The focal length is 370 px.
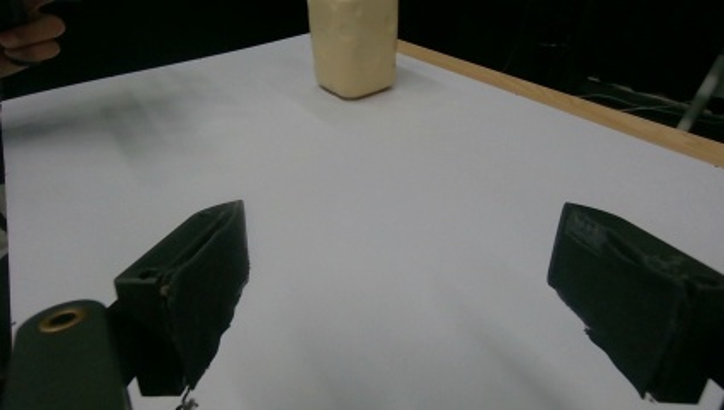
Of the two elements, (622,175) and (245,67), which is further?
(245,67)

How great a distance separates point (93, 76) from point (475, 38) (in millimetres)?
1374

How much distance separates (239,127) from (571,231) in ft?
1.225

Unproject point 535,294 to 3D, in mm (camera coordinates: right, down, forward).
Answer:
(105, 55, 224)

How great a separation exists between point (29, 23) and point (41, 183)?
0.148 m

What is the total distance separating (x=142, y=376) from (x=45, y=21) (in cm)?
42.5

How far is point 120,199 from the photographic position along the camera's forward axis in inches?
12.20

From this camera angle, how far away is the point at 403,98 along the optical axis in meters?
0.445

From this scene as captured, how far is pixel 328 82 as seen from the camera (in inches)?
17.64

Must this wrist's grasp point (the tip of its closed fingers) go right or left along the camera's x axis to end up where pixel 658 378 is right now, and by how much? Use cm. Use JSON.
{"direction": "right", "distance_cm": 4.5}

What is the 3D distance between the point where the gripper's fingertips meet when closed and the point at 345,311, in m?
0.122

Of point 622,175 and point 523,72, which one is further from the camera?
point 523,72

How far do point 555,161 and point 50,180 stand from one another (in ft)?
1.502

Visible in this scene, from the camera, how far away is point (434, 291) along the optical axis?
22.8cm

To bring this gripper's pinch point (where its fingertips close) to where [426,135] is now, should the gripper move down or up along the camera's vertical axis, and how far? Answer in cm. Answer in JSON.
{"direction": "up", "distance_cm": 7.6}

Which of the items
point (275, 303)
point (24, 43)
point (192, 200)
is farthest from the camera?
point (24, 43)

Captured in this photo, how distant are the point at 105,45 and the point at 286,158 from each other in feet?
1.415

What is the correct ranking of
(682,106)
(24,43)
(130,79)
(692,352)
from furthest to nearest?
(682,106)
(130,79)
(24,43)
(692,352)

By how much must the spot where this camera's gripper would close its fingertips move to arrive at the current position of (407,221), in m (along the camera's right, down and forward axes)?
(0.025, 0.006, 0.166)

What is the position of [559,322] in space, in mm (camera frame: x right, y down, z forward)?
(112, 67, 209)

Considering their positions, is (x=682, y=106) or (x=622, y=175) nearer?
(x=622, y=175)

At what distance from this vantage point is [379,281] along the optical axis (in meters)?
0.236

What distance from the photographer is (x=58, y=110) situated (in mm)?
450

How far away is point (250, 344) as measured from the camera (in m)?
0.205

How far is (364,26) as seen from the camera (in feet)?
1.284

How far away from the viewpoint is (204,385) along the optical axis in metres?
0.188

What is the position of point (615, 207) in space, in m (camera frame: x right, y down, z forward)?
(0.195, 0.002, 0.283)
